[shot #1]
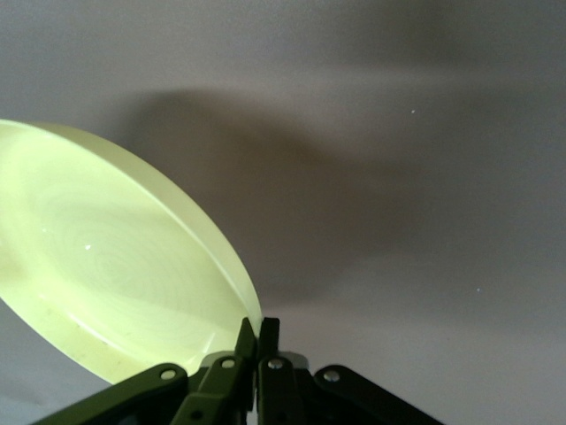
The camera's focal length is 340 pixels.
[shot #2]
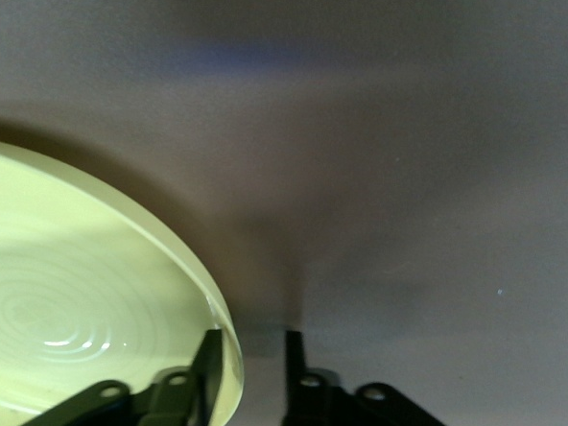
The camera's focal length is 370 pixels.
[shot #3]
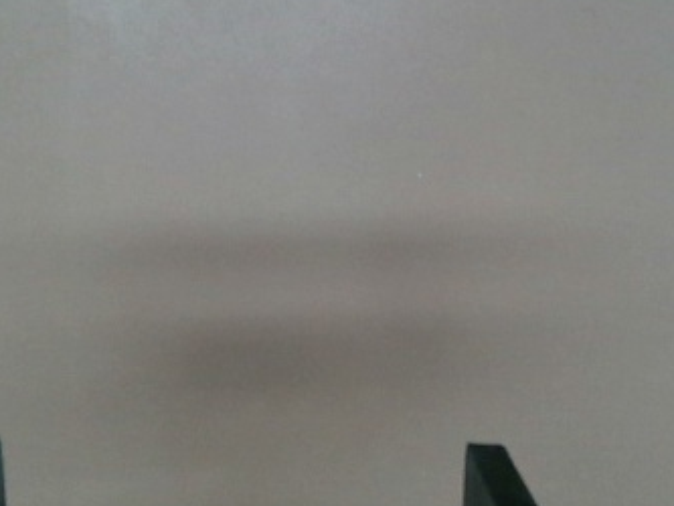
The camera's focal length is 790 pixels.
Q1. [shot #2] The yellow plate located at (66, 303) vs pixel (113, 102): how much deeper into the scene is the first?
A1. Looks like 0.039 m.

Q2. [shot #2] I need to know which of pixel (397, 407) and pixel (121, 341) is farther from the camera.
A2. It's pixel (121, 341).

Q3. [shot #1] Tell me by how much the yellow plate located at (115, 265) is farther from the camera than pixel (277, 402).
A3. 0.085 m farther.

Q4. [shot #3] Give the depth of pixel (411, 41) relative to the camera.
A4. Its depth is about 0.546 m.

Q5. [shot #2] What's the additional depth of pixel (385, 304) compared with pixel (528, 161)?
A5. Approximately 0.035 m.

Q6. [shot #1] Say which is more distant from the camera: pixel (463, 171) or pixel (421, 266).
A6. Farther: pixel (421, 266)

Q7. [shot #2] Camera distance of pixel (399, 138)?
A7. Approximately 0.111 m.

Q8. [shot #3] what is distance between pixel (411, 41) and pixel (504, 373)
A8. Estimated: 0.256 m.

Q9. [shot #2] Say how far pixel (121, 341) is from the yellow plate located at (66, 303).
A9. About 0.028 m.

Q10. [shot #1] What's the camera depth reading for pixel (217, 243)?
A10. Somewhere near 0.129 m.

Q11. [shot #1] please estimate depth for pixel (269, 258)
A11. Around 0.265 m.

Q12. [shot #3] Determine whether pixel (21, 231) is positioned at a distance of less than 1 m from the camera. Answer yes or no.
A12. yes

